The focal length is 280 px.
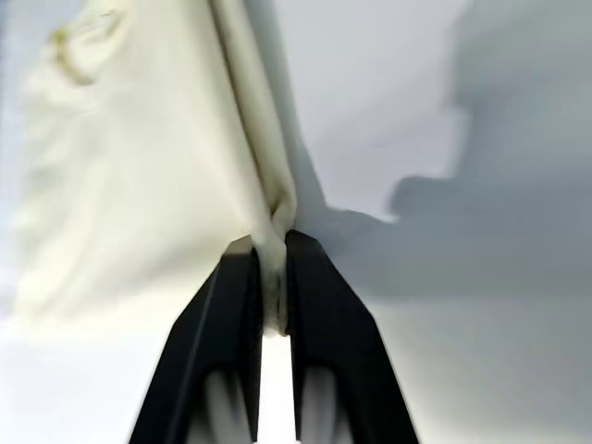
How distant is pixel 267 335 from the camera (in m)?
0.081

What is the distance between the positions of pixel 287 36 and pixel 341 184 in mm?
49

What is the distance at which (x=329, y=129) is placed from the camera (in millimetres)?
86

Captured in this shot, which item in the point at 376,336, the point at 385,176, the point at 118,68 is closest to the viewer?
the point at 376,336

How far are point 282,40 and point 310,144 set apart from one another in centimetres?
3.4

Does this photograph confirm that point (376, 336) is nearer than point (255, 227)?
Yes

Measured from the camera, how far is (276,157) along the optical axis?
0.090m

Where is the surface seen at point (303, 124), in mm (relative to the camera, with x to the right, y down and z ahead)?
(2, -35, 88)

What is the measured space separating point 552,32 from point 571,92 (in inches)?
0.63

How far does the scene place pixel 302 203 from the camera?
89mm

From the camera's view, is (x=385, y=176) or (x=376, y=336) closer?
(x=376, y=336)

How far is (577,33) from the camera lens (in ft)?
0.214

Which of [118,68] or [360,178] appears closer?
[360,178]

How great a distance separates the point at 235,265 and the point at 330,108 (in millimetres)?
55

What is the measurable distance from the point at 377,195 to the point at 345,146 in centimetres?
1.8

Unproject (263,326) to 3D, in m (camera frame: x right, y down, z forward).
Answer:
(-0.009, 0.025, 0.075)

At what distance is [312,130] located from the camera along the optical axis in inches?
3.46

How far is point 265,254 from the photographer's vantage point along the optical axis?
0.082m

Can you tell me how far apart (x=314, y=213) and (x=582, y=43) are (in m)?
0.078

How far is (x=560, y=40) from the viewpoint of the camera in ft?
0.218

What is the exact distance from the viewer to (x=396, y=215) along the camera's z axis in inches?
3.16

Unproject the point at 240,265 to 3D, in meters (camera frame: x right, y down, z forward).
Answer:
(-0.014, 0.008, 0.071)

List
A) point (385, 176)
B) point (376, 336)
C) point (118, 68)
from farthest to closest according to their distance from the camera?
point (118, 68) → point (385, 176) → point (376, 336)
